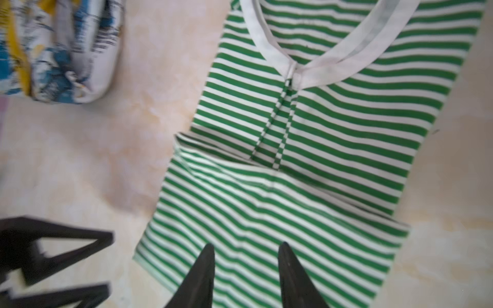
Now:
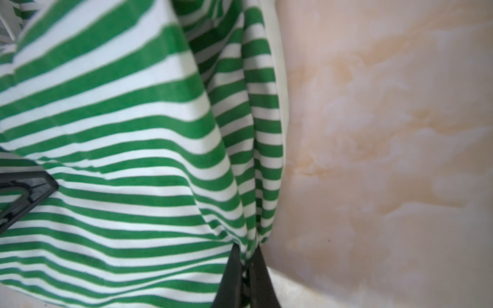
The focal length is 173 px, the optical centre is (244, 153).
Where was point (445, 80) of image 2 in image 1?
out of view
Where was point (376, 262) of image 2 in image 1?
out of view
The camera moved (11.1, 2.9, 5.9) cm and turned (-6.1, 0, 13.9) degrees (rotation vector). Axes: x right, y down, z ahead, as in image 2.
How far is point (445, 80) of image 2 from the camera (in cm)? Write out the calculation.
In image 1: out of view, so can't triangulate
Depth ≈ 6.0 cm
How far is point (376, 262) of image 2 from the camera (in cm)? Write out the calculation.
In image 1: out of view, so can't triangulate
Depth ≈ 7.5 cm
